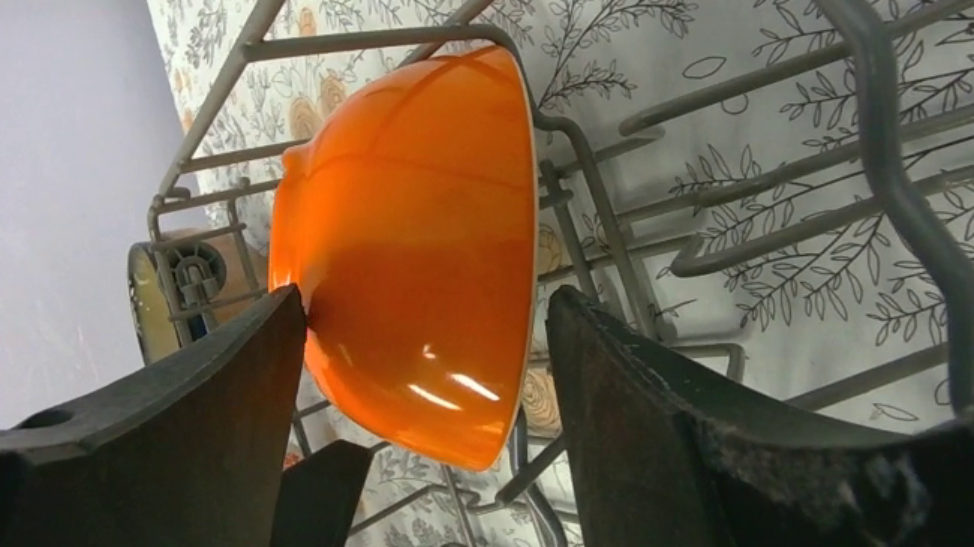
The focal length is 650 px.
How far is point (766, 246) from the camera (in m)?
0.15
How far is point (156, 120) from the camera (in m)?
0.60
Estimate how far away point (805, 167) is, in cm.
12.7
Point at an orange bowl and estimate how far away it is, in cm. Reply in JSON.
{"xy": [406, 192], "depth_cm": 13.3}
